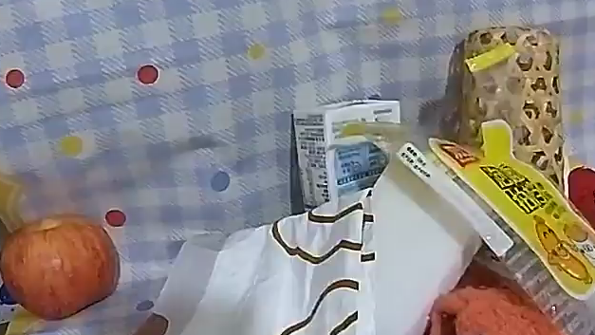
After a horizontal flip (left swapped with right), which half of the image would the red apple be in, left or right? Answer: right
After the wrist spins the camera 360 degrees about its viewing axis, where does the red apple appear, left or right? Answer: left
